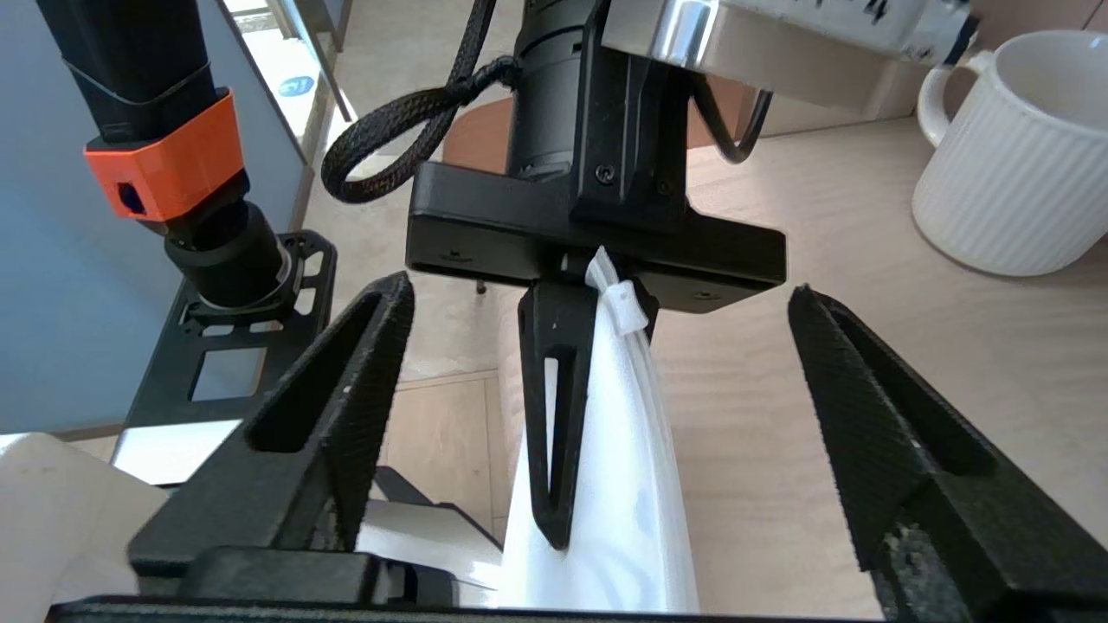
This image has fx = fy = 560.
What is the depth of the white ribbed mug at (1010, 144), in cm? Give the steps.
True span: about 12.2 cm
Edge pixels: (1010, 40), (1010, 275)
Span in pixels = 275 - 40 = 235 px
Depth = focal length * true span / span in pixels = 560 * 12.2 / 235 = 29.1 cm
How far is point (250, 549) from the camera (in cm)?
6.0
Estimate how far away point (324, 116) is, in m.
1.84
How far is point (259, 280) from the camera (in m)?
0.52
